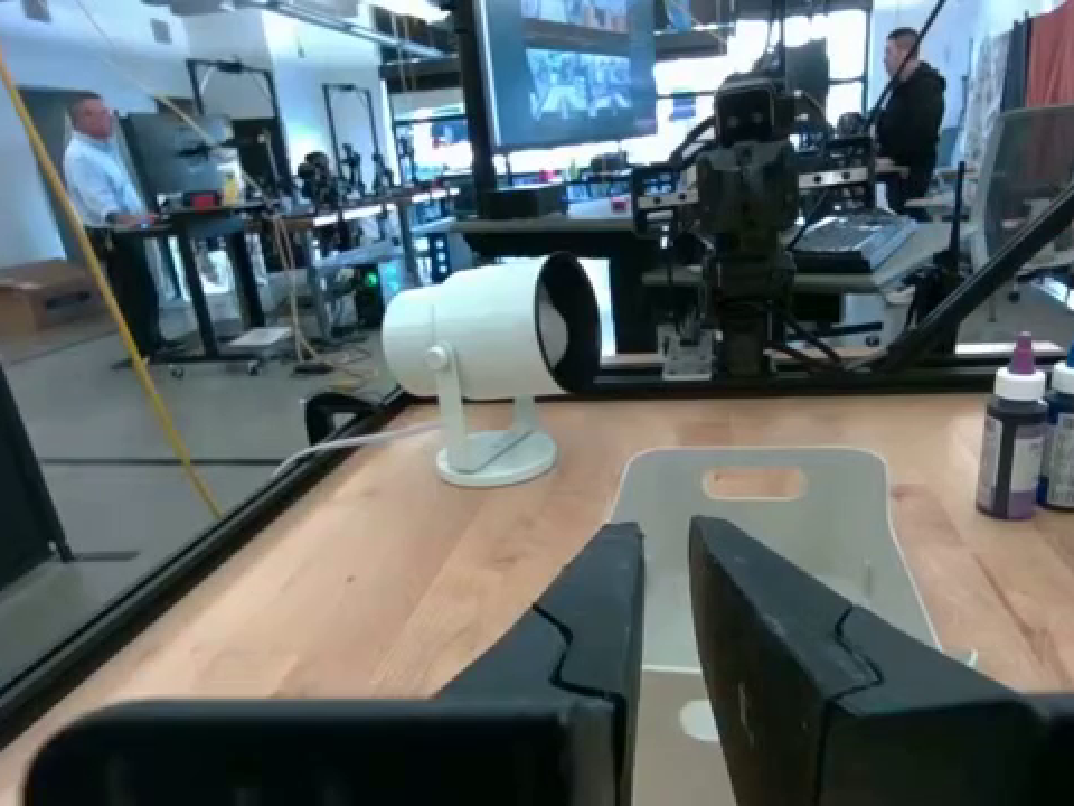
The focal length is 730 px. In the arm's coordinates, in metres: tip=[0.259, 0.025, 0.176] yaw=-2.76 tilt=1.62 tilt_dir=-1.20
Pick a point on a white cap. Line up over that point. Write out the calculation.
White cap: at (1019, 383)
Going straight down, the gripper lands: below the picture
Gap right in the picture ≈ 0.252 m
Gap up in the picture ≈ 0.336 m
Picture right, in the arm's axes = (cos(yaw), sin(yaw)) = (cos(-2.76), sin(-2.76)) = (-0.928, -0.372)
Picture up, in the arm's axes = (-sin(yaw), cos(yaw)) = (0.372, -0.928)
Move = gap right × picture right + gap up × picture up = 0.252 × (-0.928, -0.372) + 0.336 × (0.372, -0.928) = (-0.109, -0.406) m
New position = tip + move = (0.259, 0.025) + (-0.109, -0.406) = (0.150, -0.381) m
Distance to move = √((-0.109)² + (-0.406)²) = 0.420 m
Already lined up (within 0.02 m)? 0.420 ≥ 0.02, so no
